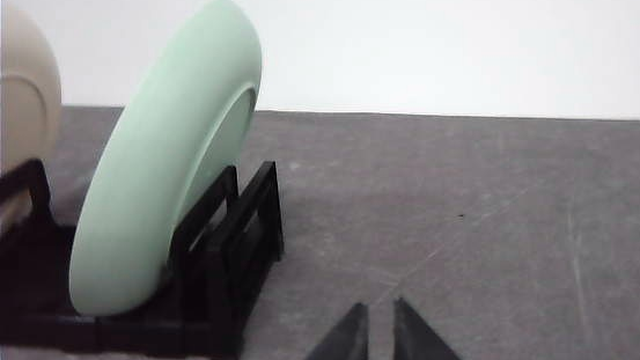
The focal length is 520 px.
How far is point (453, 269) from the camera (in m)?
0.392
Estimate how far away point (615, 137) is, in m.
0.654
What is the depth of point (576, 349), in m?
0.318
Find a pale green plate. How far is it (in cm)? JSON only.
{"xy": [163, 174], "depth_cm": 23.7}
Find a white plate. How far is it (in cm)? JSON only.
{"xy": [26, 92], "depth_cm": 33.9}
